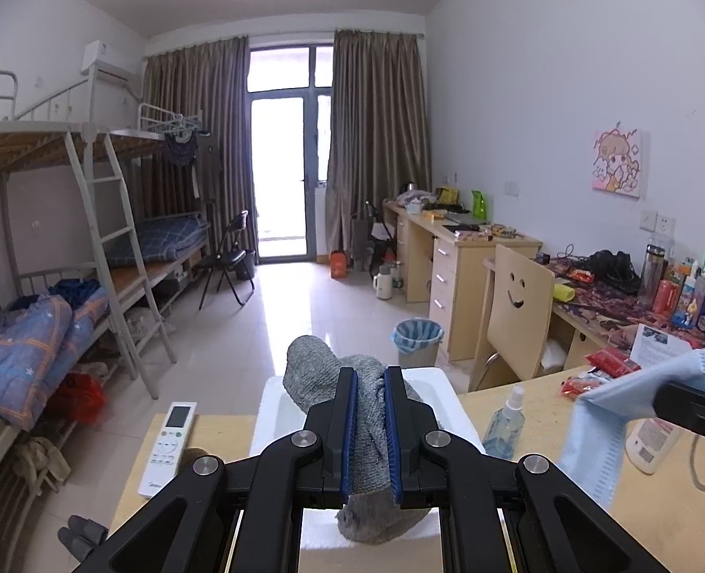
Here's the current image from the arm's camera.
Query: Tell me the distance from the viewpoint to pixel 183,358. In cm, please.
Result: ~185.7 cm
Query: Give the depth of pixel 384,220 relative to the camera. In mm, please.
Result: ~3323 mm
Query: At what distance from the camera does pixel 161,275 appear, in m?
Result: ~2.153 m
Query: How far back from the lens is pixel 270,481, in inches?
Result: ~2.5 in
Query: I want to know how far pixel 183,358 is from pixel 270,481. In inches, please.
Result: ~84.4 in
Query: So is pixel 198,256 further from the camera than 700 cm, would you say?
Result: no
